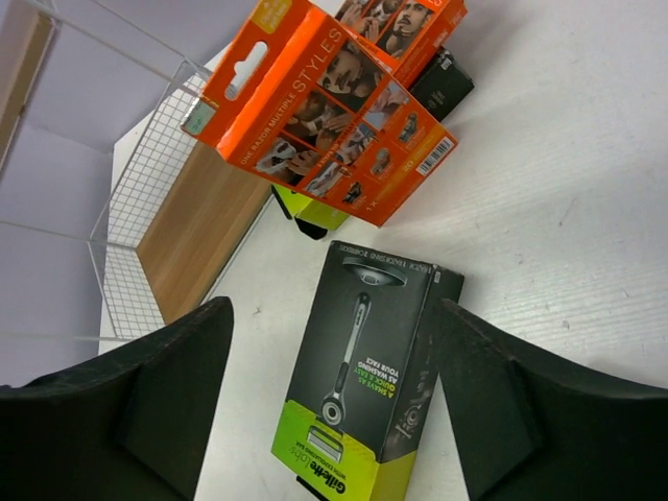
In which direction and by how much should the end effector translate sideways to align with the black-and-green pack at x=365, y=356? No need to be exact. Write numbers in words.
Right: three centimetres
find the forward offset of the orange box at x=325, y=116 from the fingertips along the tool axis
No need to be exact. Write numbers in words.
Fourteen centimetres
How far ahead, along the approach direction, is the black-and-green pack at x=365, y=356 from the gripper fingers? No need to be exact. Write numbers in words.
Five centimetres
